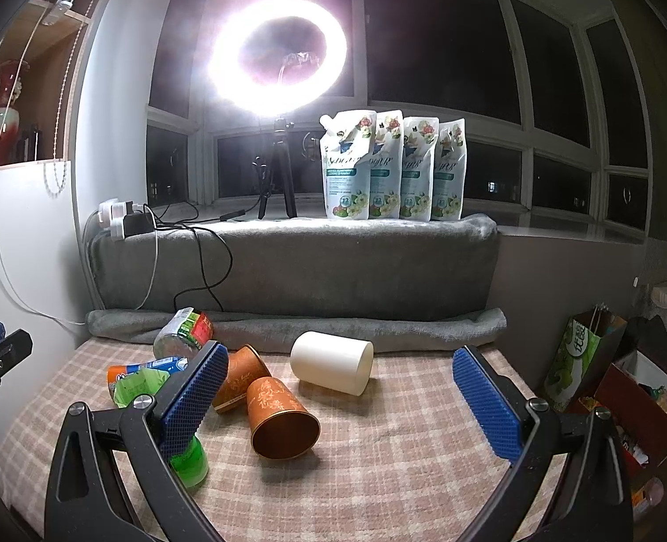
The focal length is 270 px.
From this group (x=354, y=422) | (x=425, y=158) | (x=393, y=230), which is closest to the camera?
(x=354, y=422)

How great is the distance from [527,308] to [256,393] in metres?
0.527

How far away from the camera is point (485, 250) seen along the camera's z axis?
42.0cm

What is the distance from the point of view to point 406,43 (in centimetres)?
91.5

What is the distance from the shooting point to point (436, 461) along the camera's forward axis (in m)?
0.222

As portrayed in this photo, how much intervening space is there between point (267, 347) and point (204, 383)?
1.153ft

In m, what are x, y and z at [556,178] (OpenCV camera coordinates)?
(1.248, -0.513, 1.075)

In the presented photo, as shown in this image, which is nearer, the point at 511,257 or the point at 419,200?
the point at 511,257

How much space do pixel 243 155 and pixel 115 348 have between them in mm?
993

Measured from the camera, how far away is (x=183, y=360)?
300 mm

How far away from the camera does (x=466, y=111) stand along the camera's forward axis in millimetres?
1018

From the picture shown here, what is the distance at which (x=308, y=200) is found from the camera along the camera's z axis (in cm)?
115.6

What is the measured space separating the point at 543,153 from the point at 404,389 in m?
1.460

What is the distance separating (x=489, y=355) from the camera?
38.3cm

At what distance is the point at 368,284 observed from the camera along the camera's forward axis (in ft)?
1.445

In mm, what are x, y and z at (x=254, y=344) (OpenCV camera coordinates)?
(-130, 119, 422)

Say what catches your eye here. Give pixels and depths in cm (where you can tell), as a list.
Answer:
- checked cloth (381, 488): 19.8 cm
- orange patterned cup (279, 419)
- ring light (277, 54)
- power strip (118, 223): 39.8 cm
- cream cup (331, 368): 31.8 cm

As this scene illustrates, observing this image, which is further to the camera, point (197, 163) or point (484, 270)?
point (197, 163)
